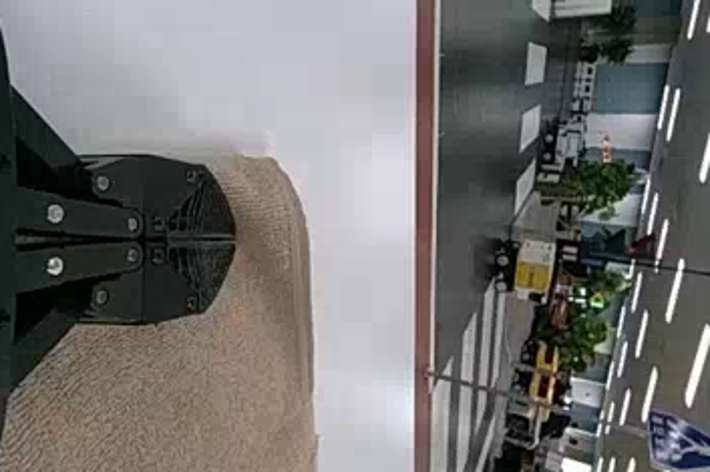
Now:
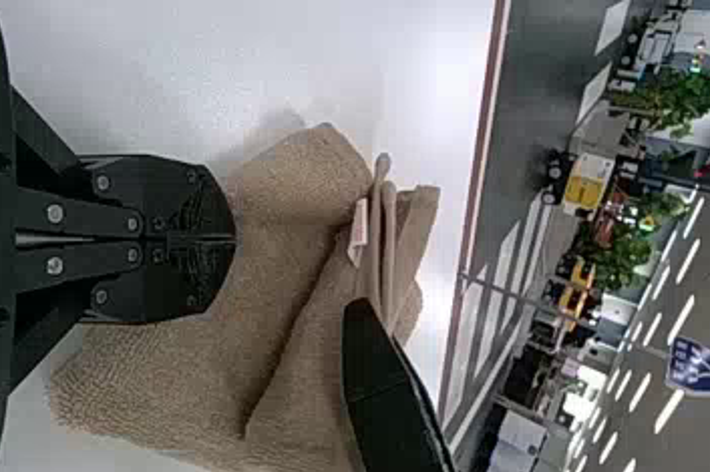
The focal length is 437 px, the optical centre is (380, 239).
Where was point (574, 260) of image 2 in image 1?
[536, 345]
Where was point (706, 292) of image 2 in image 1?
[666, 362]
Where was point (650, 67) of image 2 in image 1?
[569, 160]
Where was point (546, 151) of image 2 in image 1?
[490, 241]
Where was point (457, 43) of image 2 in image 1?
[380, 116]
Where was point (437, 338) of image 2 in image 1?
[401, 440]
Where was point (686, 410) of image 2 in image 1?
out of view
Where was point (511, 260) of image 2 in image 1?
[475, 351]
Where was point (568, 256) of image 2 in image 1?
[530, 341]
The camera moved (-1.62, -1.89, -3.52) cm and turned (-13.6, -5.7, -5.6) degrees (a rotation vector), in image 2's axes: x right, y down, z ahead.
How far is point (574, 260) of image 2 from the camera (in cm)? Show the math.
Same point in image 1: (536, 345)
Lens distortion: small
Without the rotation = (536, 345) rotated by (13.6, 5.7, 5.6) degrees = (575, 258)
Disparity in y = 258 - 260 = -2 px, too small to triangulate
Estimated depth ~ 1004.8 cm
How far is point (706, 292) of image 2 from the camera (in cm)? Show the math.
Same point in image 1: (666, 362)
Lens distortion: small
Without the rotation = (666, 362) rotated by (13.6, 5.7, 5.6) degrees = (708, 290)
Disparity in x = 708 - 706 = 2 px, too small to triangulate
Estimated depth ~ 770.7 cm
